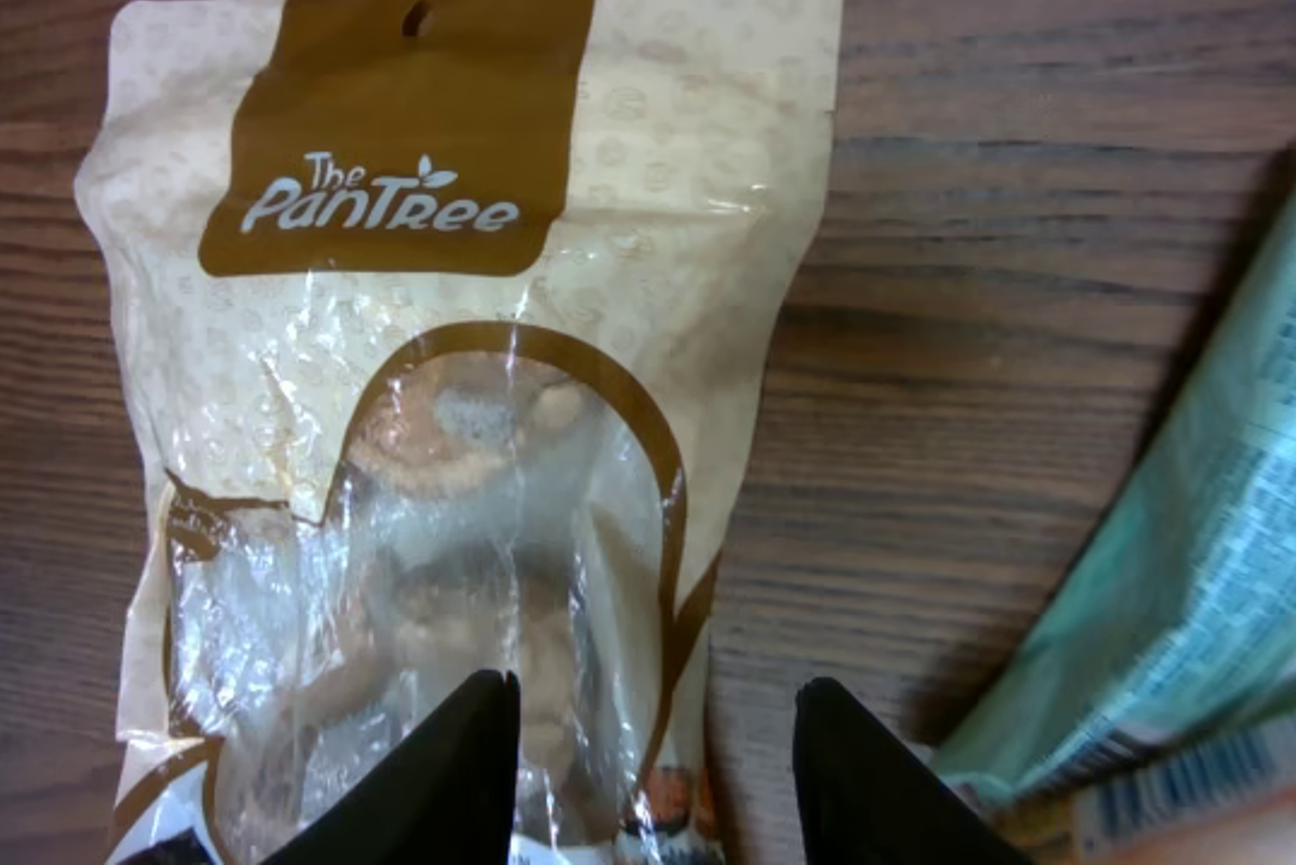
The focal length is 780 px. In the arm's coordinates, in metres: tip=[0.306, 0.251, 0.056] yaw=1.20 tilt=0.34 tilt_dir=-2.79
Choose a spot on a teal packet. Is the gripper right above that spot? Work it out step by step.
Teal packet: pixel (1251, 591)
Going straight down, the gripper lands at: (737, 547)
Gap right in the picture ~ 0.077 m
Gap up in the picture ~ 0.009 m, after correcting for the viewing angle (in raw pixels, the point is below the landing spot)
Picture right, in the arm's axes = (cos(yaw), sin(yaw)) = (cos(1.20), sin(1.20)) = (0.362, 0.932)
Picture up, in the arm's axes = (-sin(yaw), cos(yaw)) = (-0.932, 0.362)
Move = gap right * picture right + gap up * picture up = 0.077 * (0.362, 0.932) + 0.009 * (-0.932, 0.362) = (0.019, 0.075) m
New position = tip + move = (0.306, 0.251) + (0.019, 0.075) = (0.325, 0.326) m
Distance to move = sqrt(0.019**2 + 0.075**2) = 0.077 m
Lined up (within 0.02 m)? 0.077 >= 0.02, so no
